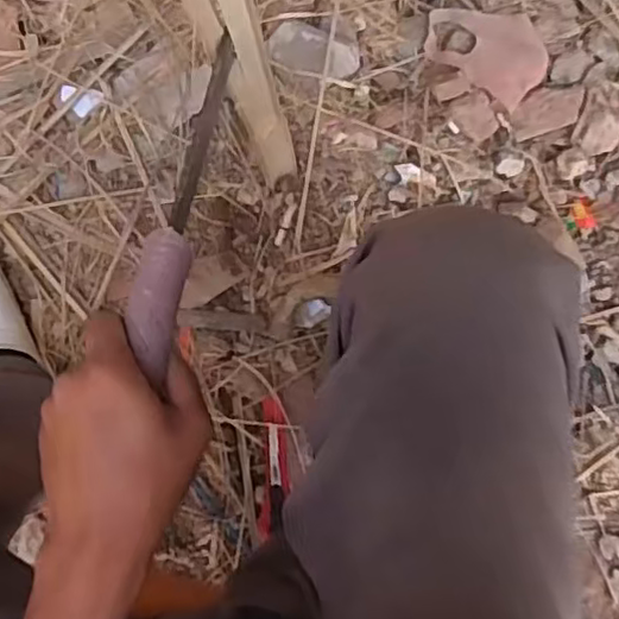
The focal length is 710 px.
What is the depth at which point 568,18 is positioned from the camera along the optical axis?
0.848 meters

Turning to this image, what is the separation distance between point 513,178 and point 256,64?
16.26 inches

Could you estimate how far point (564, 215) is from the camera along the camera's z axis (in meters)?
0.872

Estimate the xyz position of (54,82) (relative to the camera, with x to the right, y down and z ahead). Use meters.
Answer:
(-0.291, -0.258, 0.748)

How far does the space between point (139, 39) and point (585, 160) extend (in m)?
0.533

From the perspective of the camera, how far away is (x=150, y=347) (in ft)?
1.276

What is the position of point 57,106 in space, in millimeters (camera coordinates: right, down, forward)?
(-291, -235, 764)

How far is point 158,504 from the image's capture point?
0.360 meters

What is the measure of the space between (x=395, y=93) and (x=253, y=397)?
15.20 inches

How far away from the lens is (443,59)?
2.696 feet

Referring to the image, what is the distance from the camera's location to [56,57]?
29.27 inches

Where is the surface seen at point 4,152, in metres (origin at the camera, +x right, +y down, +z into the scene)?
(-0.349, -0.178, 0.752)

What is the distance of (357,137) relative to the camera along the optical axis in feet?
2.698

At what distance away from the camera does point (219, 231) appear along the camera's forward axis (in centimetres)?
81.2

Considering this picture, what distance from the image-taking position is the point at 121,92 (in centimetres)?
77.8

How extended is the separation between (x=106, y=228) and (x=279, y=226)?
0.199 metres

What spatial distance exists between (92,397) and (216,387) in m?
0.437

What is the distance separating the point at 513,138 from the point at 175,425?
0.624 m
